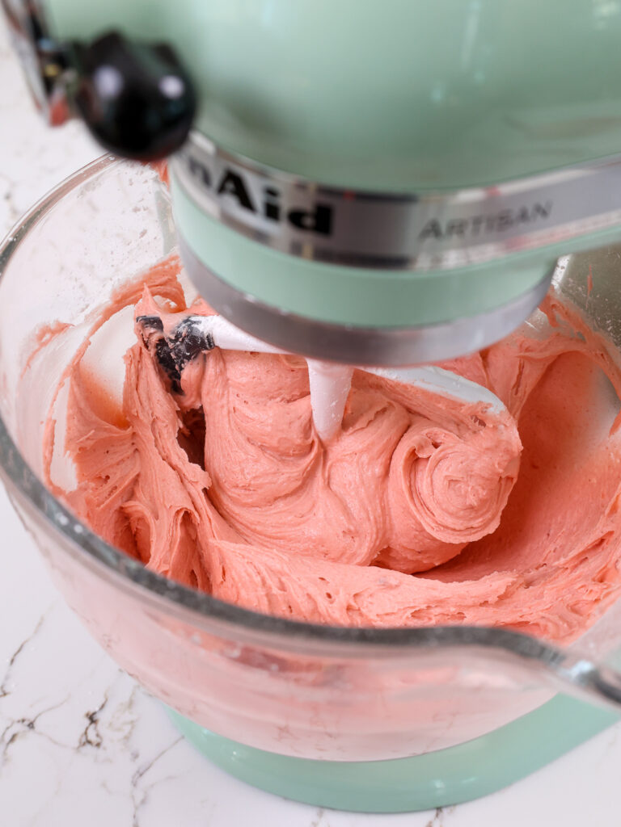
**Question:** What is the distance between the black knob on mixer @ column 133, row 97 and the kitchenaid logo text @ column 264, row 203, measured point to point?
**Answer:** 49 millimetres

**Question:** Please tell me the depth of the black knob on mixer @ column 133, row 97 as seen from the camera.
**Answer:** 316 millimetres

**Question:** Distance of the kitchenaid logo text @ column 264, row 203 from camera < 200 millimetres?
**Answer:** no

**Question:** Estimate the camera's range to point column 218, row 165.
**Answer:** 348 millimetres

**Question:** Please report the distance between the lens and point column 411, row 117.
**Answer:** 323 millimetres

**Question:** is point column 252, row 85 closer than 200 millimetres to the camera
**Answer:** no

